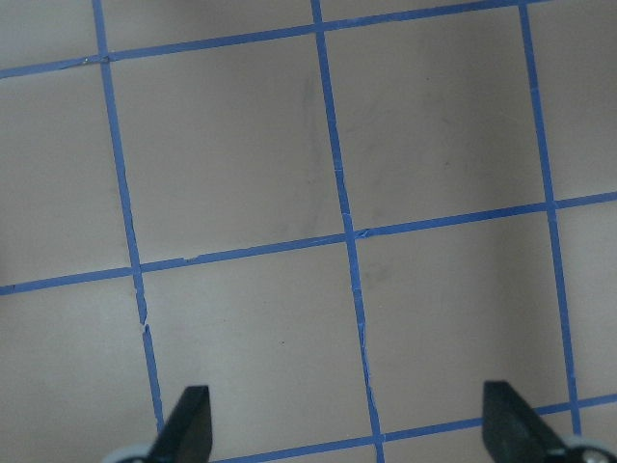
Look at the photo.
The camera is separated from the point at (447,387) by 20 inches.
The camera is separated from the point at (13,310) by 20 inches.
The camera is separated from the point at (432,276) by 20 inches.
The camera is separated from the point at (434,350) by 20 inches.
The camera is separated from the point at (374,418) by 20 inches.
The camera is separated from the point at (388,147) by 20 inches.
